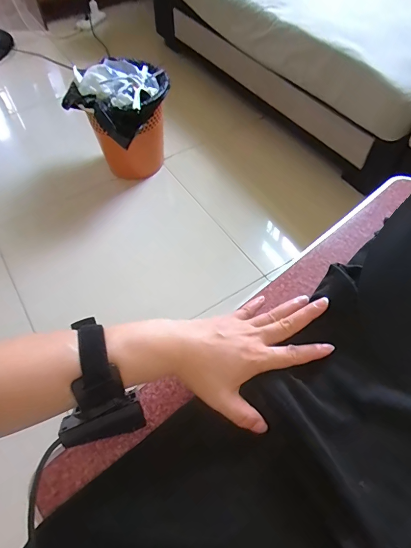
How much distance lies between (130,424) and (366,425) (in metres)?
0.203

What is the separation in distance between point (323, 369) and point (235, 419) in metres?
0.093

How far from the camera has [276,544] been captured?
0.279m

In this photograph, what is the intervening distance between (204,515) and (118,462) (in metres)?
0.087

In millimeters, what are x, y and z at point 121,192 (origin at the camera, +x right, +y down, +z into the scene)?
(-274, -267, 1178)

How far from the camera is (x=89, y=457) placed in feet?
1.069

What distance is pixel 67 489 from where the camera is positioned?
1.025ft

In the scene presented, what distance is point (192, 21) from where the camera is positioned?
141.9 cm

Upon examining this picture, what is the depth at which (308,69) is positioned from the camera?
106.5 centimetres

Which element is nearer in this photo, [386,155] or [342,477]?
[342,477]

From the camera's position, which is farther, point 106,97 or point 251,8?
point 251,8

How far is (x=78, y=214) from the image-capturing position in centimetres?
113.8

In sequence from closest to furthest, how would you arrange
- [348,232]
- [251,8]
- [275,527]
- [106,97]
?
[275,527] → [348,232] → [106,97] → [251,8]

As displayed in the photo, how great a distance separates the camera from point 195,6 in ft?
4.141

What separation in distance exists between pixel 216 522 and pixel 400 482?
0.149 m

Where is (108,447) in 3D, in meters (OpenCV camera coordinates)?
(-0.090, 0.160, 0.332)

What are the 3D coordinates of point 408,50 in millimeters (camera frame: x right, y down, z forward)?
(513, -565, 908)

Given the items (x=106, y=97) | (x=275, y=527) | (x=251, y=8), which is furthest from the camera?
(x=251, y=8)

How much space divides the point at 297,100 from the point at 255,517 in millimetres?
1339

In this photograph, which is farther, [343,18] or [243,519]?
[343,18]

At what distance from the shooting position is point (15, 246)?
109.7cm

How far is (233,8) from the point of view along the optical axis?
3.590 feet

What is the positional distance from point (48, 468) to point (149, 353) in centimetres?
14.4
